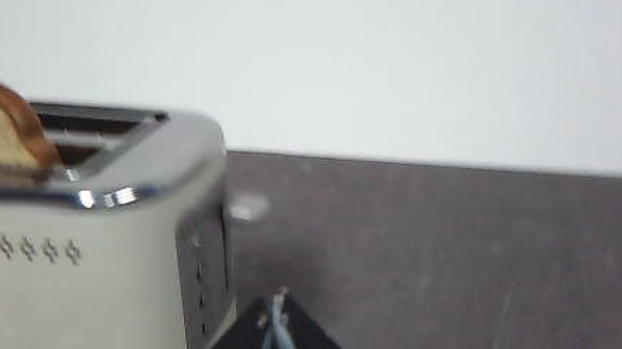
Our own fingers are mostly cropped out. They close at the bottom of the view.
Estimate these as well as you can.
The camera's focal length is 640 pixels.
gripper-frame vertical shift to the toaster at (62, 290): 0.114 m down
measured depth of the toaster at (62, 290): 0.363 m
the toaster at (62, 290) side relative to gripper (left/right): left
